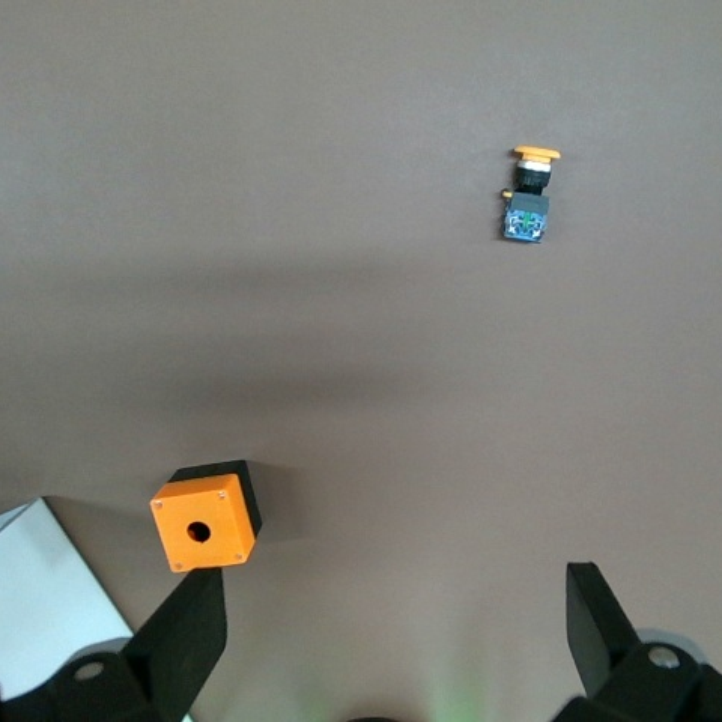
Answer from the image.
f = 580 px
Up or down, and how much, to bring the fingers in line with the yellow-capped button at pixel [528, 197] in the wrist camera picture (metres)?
0.16 meters up
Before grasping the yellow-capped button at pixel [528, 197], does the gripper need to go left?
no
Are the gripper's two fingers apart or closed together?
Apart
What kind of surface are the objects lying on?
They are lying on a plain, smooth, grey-brown surface.
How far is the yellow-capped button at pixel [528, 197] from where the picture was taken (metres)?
approximately 0.49 meters
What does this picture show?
A gripper's two black fingers are seen above a plain surface holding an orange and black box with a round hole, a small push button with a yellow cap, and part of a white object at the left edge.
